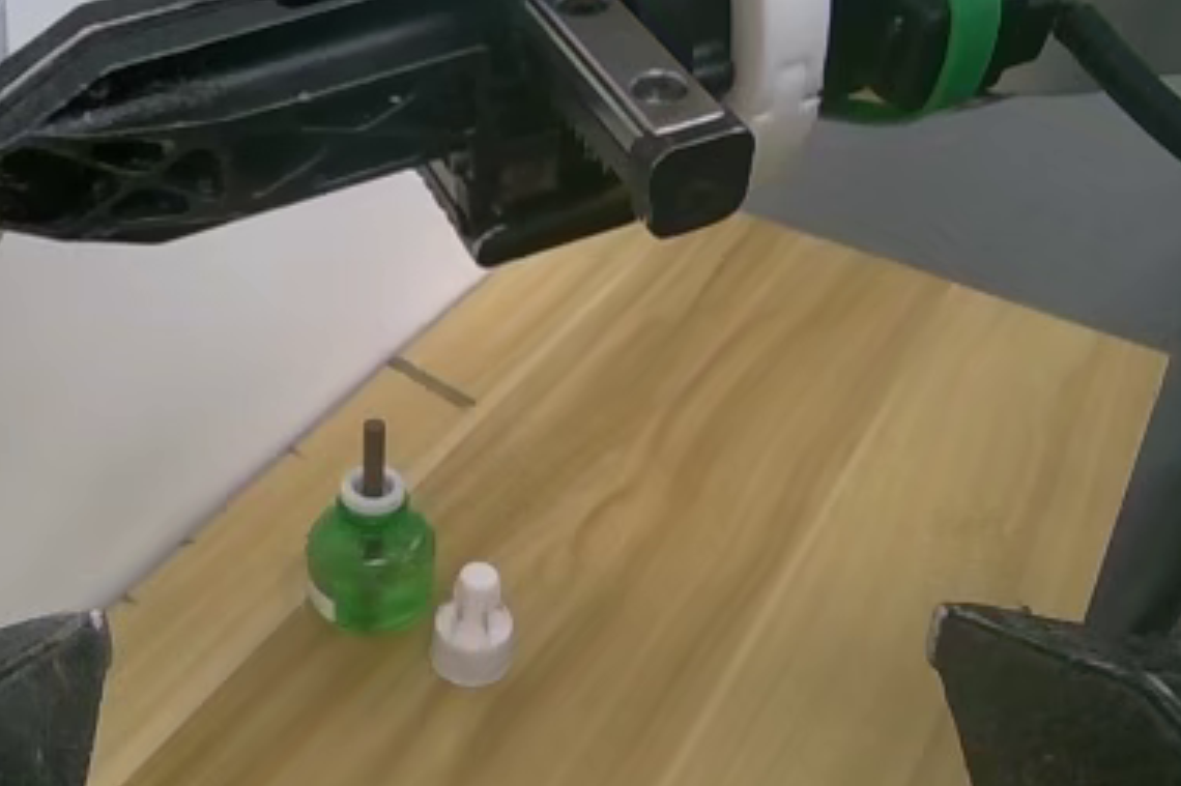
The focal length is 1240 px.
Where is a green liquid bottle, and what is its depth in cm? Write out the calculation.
Position in the image: (368, 542)
Edge pixels: (371, 424), (371, 632)
Size in pixels = 632 - 424 = 208 px
Actual size: about 7.1 cm
Distance from the camera = focal length * actual size / size in pixels = 1240 * 7.1 / 208 = 42.3 cm
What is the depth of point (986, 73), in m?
0.166
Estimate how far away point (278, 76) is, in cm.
15.2
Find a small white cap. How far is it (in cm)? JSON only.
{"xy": [470, 626], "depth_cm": 40.3}
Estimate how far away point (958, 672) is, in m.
0.103
